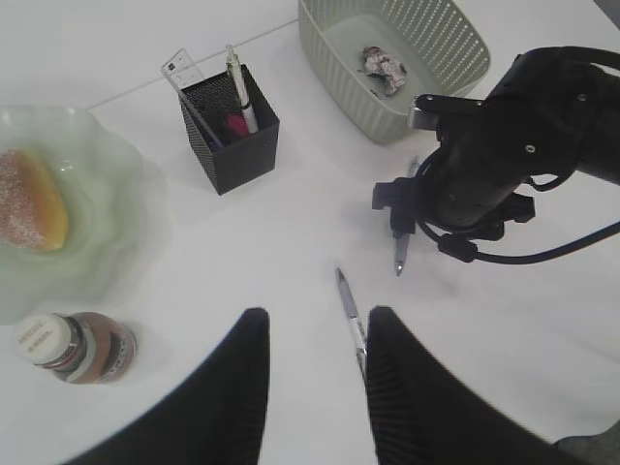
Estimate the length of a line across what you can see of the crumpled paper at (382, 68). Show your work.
Real span ≈ 6.9 cm
Edges: (364, 49), (401, 87)
Span in pixels = sqrt((401 - 364)^2 + (87 - 49)^2) = 53 px
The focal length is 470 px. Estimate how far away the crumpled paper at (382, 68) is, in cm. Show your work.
Depth = focal length * real span / span in pixels = 470 * 6.9 / 53 = 61.2 cm
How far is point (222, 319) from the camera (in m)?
0.49
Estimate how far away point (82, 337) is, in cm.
34.7
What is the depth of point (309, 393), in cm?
47.5
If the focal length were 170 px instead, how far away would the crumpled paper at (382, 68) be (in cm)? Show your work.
Depth = focal length * real span / span in pixels = 170 * 6.9 / 53 = 22.1 cm
